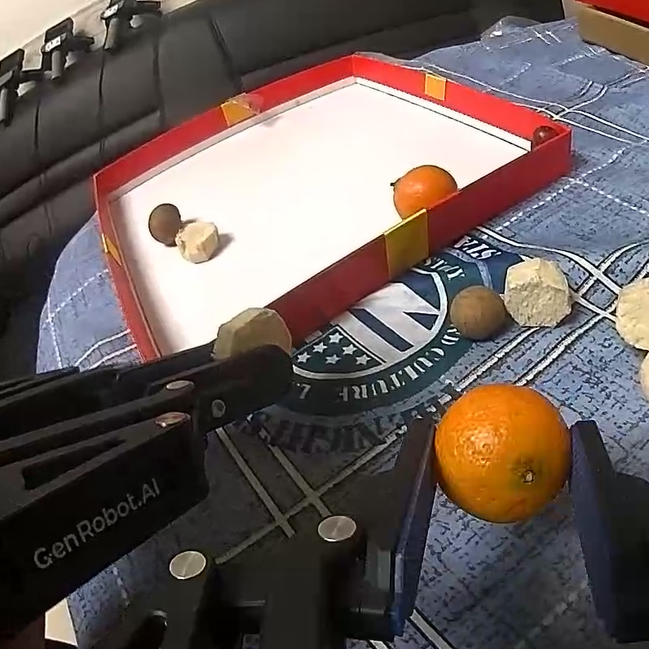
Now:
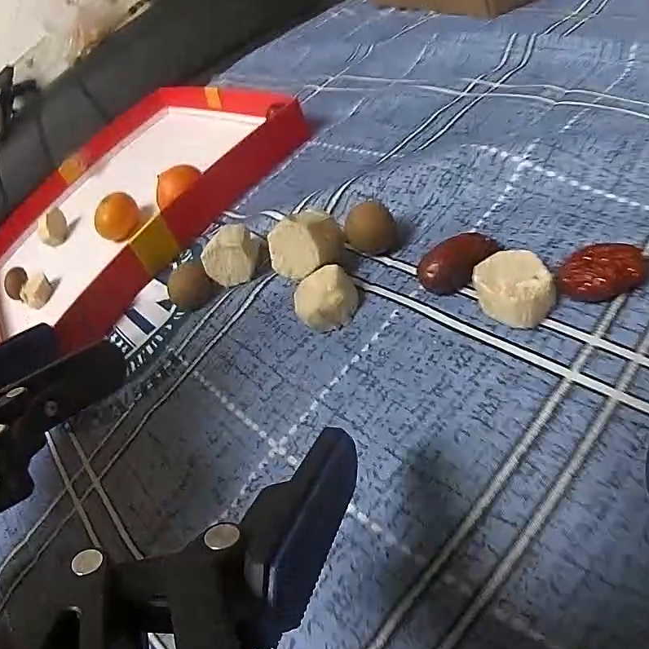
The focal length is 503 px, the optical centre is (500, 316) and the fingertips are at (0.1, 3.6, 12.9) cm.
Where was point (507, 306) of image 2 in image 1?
out of view
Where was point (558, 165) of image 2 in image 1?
out of view
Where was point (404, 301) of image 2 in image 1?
out of view
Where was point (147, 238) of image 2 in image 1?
[402, 237]
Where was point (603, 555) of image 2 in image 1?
out of view
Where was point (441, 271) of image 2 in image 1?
out of view
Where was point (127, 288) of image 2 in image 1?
[362, 284]
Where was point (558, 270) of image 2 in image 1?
out of view
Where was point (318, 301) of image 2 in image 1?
out of view
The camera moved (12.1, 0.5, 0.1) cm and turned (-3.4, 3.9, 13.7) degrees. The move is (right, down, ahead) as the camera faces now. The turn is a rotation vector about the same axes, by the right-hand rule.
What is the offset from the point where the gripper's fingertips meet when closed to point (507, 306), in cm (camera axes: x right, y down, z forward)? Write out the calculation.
Match in image 1: out of view, so can't triangulate
Depth by eye ≈ 16.2 cm
Right of the camera = (x − centre x) × depth / focal length = (507 − 500) × 16.2 / 503 = 0.2 cm
Down from the camera = (y − centre y) × depth / focal length = (306 − 316) × 16.2 / 503 = -0.3 cm
From the fingertips = (right, down, depth) − fingertips = (0.2, -0.3, 16.2) − (0.1, 3.6, 12.9) = (0.1, -3.9, 3.3) cm
Between the fingers? no
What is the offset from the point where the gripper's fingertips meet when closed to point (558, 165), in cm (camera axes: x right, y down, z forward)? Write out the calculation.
Match in image 1: out of view, so can't triangulate
Depth by eye ≈ 21.6 cm
Right of the camera ≈ 2.6 cm
Down from the camera ≈ -6.8 cm
From the fingertips = (right, down, depth) − fingertips = (2.6, -6.8, 21.6) − (0.1, 3.6, 12.9) = (2.5, -10.4, 8.7) cm
Between the fingers? no
